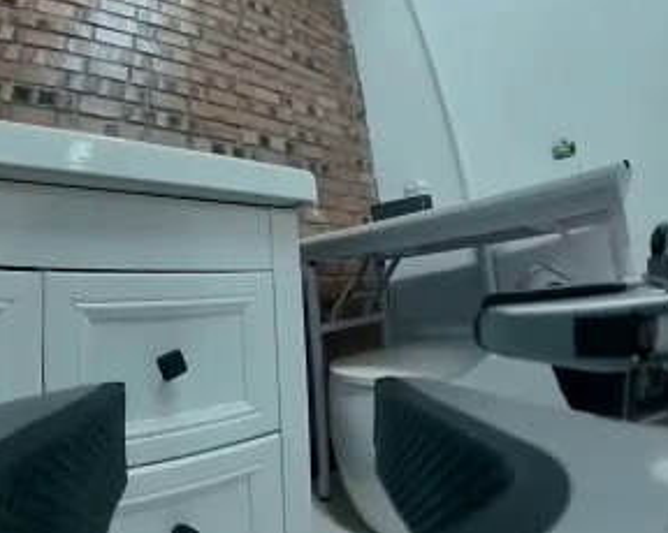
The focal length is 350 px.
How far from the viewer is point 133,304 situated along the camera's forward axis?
0.346m

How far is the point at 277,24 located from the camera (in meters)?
1.139

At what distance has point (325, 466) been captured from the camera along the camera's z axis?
3.106ft

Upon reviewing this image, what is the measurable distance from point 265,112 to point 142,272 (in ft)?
2.881

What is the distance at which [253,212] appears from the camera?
46.9cm

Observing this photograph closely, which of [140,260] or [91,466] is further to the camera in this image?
[140,260]

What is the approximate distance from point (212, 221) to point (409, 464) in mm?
393

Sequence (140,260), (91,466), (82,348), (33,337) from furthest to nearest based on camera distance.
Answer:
(140,260) > (82,348) > (33,337) > (91,466)

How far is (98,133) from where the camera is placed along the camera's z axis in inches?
27.29

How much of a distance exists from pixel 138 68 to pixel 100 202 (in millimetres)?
708

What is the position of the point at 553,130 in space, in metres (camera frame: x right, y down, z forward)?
(0.703, -0.389, 1.010)

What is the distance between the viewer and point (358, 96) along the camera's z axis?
141.8cm

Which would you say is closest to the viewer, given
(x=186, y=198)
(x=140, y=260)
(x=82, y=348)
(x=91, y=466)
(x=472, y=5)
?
(x=91, y=466)

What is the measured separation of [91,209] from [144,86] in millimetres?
682

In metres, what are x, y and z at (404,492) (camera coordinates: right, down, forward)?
(0.020, 0.058, 0.087)

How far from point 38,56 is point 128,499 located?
97.6cm

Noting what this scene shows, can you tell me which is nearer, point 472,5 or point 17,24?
point 17,24

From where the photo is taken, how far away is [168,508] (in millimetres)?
353

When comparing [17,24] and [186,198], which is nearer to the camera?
[186,198]

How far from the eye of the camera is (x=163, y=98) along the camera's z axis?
819 millimetres

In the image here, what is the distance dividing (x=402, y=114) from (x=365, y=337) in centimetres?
85.5

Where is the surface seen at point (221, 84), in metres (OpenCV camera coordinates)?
(-0.334, -0.568, 0.954)

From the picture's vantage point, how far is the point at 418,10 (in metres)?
1.219
